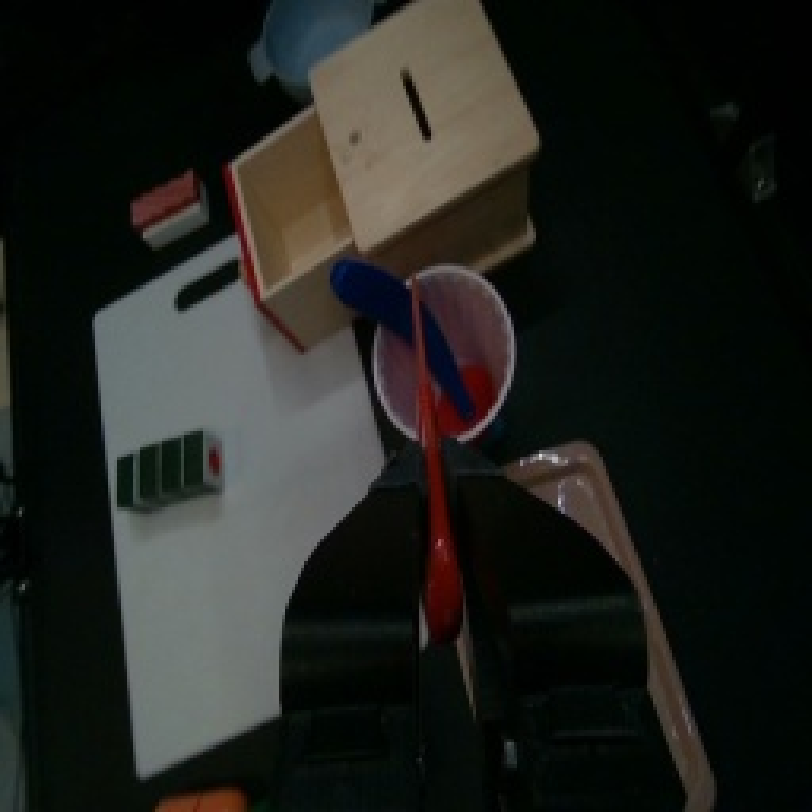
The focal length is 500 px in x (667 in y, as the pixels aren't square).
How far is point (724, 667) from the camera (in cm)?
36.7
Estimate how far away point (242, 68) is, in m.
0.561
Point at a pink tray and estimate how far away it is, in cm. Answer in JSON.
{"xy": [572, 477], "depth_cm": 41.1}
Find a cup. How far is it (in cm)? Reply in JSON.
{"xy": [474, 318], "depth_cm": 38.6}
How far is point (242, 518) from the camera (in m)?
0.462
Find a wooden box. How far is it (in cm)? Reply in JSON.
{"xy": [417, 147], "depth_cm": 37.4}
